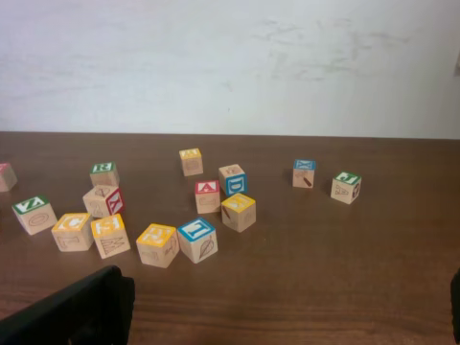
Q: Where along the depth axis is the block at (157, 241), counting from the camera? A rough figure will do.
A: 31 centimeters
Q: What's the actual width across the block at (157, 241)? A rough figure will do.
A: 4 centimeters
